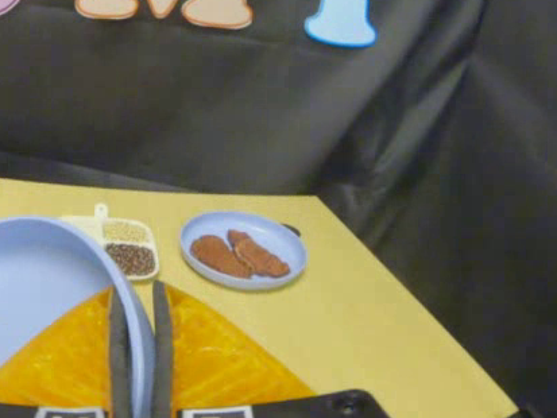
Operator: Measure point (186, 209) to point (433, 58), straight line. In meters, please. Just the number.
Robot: 0.664
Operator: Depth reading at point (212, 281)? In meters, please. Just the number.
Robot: 0.598
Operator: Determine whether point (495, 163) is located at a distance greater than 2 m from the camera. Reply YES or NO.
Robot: NO
